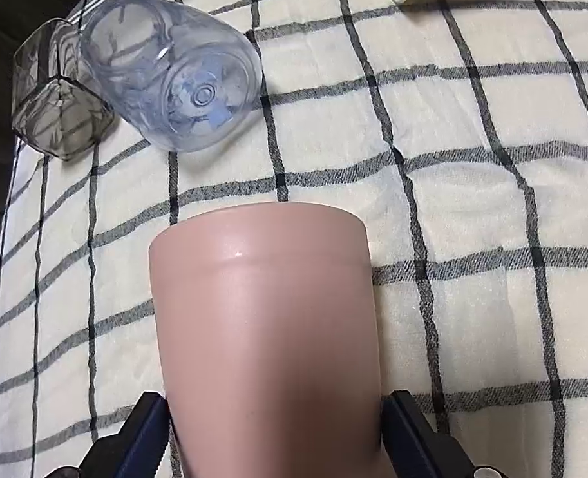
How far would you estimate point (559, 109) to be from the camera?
0.500 ft

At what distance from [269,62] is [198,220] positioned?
151 mm

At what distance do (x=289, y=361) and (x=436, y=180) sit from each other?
0.11 meters

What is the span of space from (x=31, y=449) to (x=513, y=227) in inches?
11.65

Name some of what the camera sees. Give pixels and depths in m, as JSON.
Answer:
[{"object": "pink cup", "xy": [270, 389], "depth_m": 0.091}]

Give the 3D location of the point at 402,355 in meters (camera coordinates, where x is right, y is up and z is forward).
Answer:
(0.042, -0.044, 0.144)

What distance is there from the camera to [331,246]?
0.342 feet

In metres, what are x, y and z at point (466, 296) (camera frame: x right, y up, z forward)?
(0.067, -0.020, 0.143)

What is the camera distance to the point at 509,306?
0.448 ft

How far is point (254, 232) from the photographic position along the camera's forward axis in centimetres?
9.8

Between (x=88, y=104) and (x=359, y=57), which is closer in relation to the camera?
(x=359, y=57)

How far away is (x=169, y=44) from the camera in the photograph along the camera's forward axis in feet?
0.51

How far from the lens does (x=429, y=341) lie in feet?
0.47

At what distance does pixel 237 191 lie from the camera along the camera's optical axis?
7.62 inches

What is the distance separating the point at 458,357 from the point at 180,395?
0.10 m

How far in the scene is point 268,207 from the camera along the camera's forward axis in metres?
0.10

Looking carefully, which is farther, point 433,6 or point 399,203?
point 433,6

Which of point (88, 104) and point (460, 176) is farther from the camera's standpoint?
point (88, 104)
